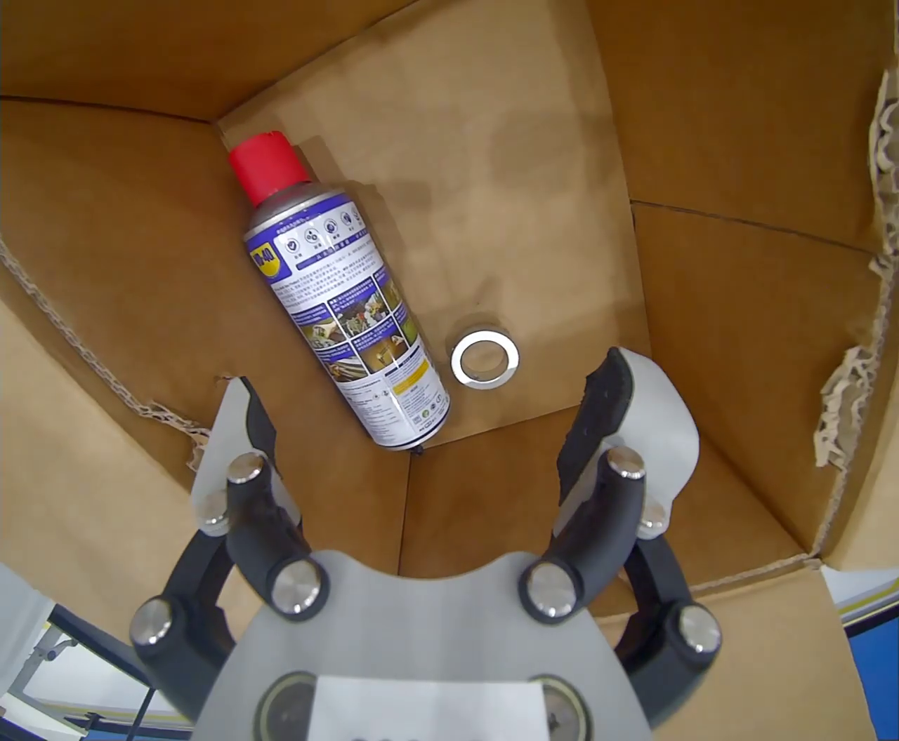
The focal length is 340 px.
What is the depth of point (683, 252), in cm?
16.8
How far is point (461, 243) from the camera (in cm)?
22.0
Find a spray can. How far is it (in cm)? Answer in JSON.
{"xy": [343, 309], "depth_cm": 17.5}
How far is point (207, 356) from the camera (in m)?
0.138
